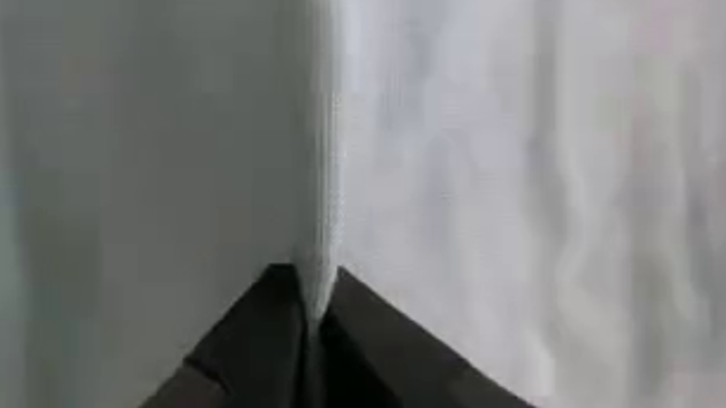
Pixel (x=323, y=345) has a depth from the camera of 8.9cm.
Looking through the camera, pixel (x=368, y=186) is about 14.0cm away.
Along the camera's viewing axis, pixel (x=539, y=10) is 14.6cm out.
